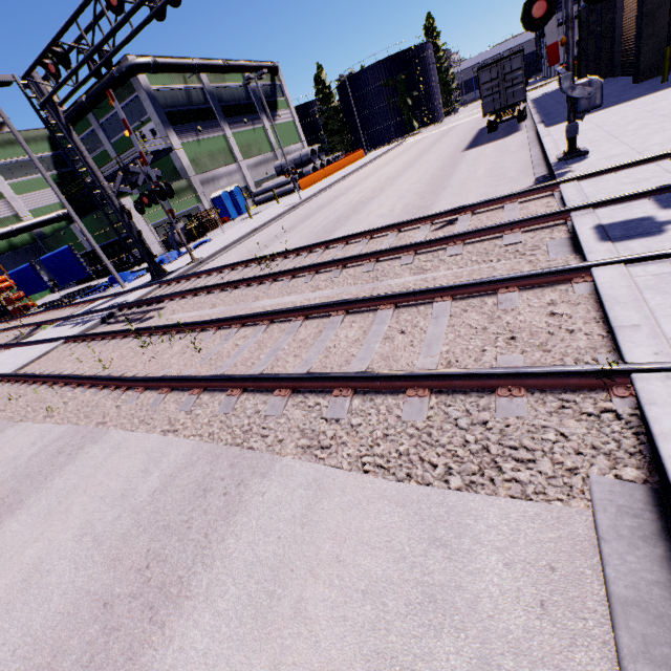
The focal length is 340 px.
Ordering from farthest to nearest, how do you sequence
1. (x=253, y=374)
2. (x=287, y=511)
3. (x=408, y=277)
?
(x=408, y=277)
(x=253, y=374)
(x=287, y=511)

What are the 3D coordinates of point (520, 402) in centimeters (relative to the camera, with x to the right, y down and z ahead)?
(170, 61, 308)

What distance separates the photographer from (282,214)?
23.5m

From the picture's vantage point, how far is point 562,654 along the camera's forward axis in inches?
71.4

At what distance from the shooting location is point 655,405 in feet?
8.18

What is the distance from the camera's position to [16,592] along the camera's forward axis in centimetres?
348

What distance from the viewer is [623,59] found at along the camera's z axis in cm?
2092

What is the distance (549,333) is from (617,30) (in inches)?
1160

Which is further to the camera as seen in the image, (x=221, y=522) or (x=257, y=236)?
(x=257, y=236)

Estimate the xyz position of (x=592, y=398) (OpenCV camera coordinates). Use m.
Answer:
(2.19, 0.54, 2.86)

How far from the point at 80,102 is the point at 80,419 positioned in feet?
128

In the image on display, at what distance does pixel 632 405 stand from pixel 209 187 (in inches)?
1554

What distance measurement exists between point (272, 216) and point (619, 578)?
24.3 meters

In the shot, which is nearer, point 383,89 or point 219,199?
point 219,199

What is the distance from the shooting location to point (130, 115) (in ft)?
105

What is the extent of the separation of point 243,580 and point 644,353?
12.8 ft

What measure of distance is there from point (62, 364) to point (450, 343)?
442 inches

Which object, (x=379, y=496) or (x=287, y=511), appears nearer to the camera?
(x=379, y=496)

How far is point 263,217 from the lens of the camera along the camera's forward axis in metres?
24.9

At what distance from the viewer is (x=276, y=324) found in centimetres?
691

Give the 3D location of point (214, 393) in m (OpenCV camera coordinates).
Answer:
(-1.93, 0.93, 5.34)

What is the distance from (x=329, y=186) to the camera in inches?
1160

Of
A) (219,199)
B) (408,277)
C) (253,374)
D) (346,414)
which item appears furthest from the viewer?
(219,199)
